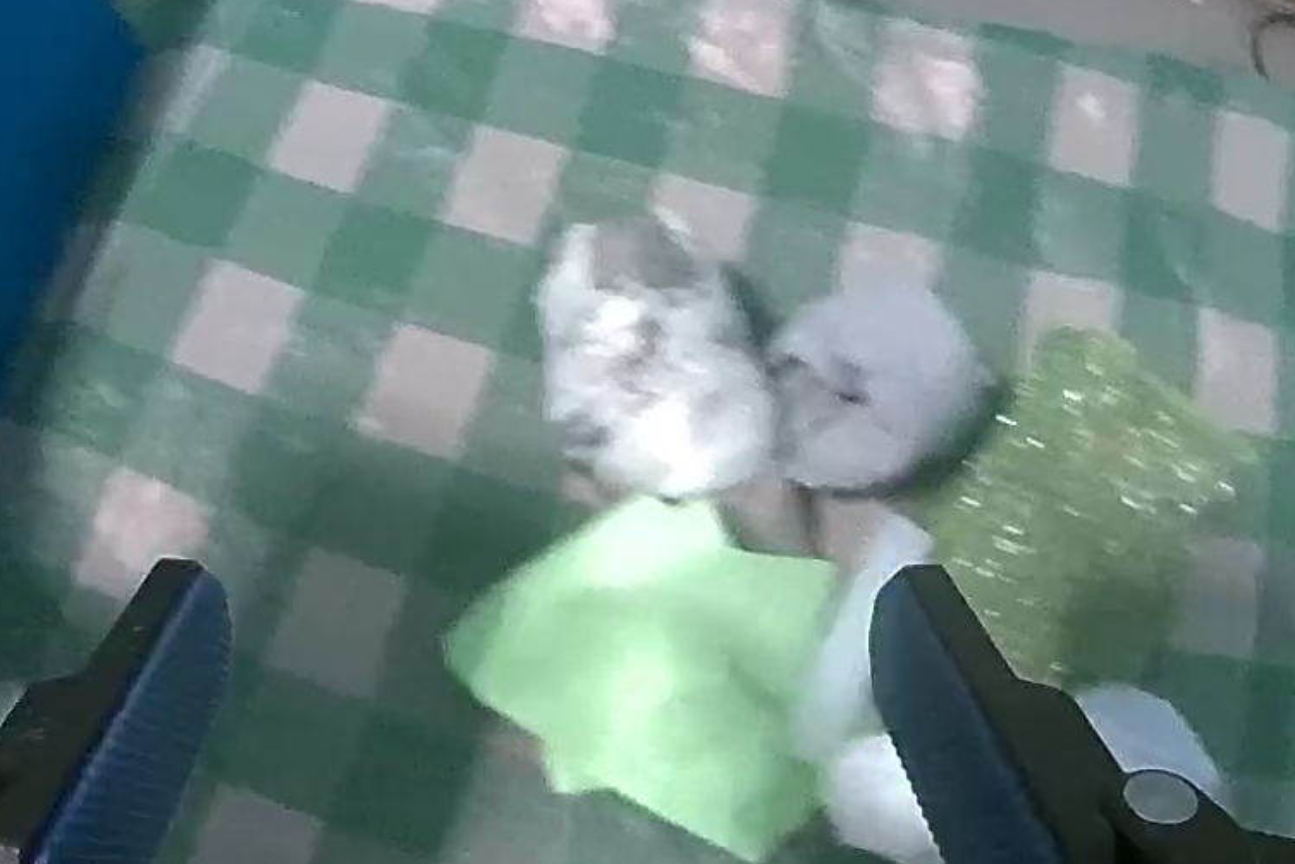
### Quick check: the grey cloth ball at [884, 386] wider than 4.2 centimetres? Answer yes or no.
Yes

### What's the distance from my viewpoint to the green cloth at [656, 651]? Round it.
Approx. 24 centimetres

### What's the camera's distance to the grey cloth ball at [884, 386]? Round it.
Approx. 24 centimetres

